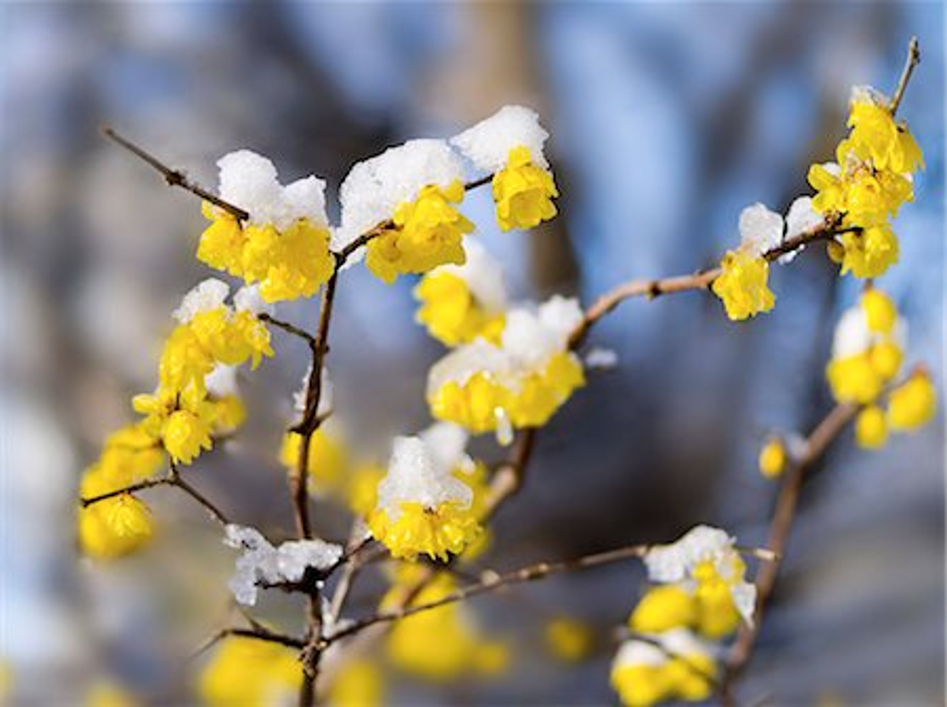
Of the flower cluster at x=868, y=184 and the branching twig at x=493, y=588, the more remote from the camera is the branching twig.
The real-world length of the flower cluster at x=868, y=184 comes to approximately 0.046m.
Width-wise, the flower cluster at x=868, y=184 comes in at 0.026m.
